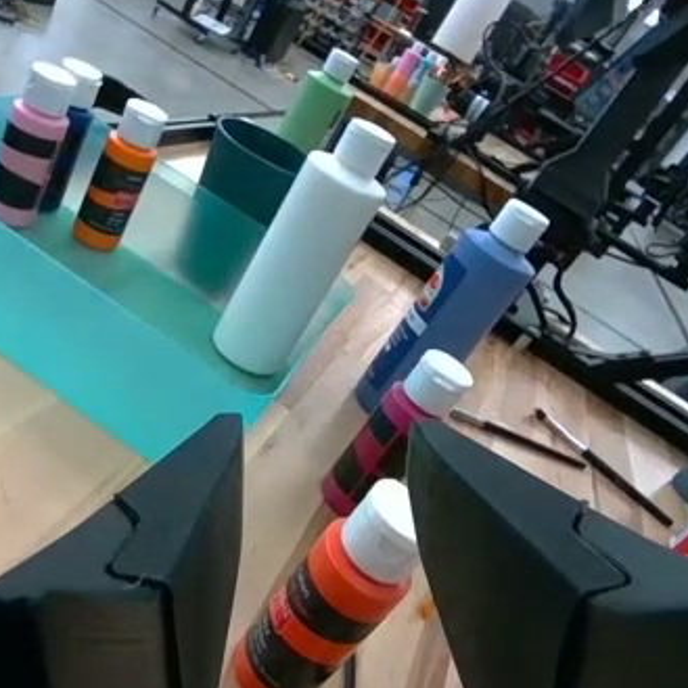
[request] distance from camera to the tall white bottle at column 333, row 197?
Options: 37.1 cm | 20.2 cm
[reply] 37.1 cm
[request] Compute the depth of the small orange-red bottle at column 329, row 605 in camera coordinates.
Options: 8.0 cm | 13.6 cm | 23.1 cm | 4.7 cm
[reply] 23.1 cm
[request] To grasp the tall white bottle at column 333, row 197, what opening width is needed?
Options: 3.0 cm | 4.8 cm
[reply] 4.8 cm
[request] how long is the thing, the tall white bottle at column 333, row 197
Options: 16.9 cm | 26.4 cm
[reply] 16.9 cm
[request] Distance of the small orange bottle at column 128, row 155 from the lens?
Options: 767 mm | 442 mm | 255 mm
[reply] 442 mm
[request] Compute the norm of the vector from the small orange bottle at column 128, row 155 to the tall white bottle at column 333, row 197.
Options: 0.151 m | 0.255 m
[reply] 0.151 m
